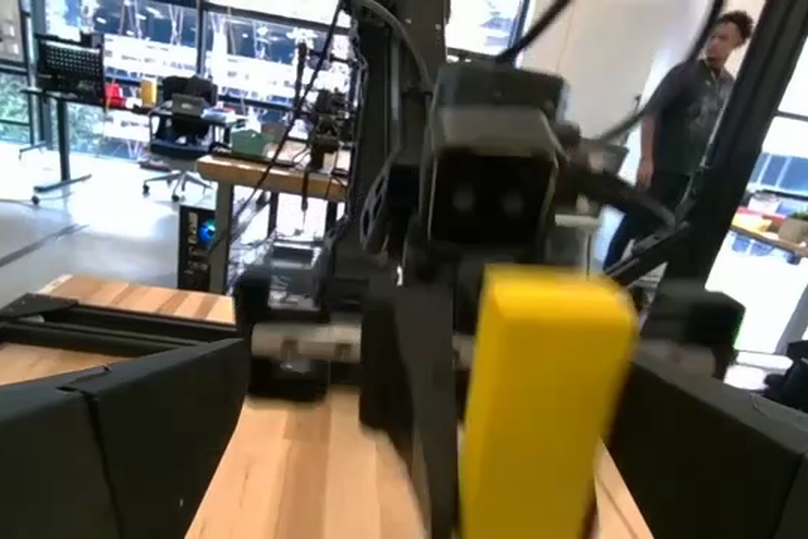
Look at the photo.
Would the gripper have to move left or right to meet the bar? Answer: right
